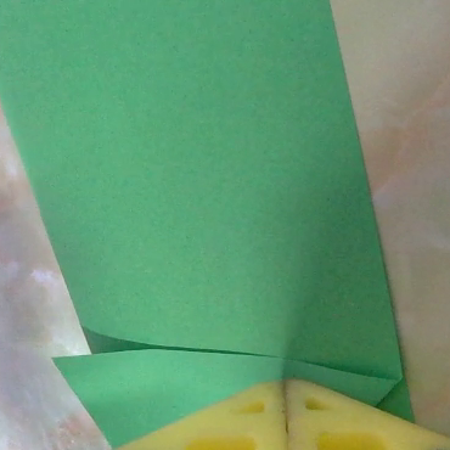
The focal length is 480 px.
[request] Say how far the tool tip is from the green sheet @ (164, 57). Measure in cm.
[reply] ~7.0 cm
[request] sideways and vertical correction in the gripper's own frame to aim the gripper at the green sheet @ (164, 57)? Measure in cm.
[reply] left by 2.2 cm, up by 6.2 cm
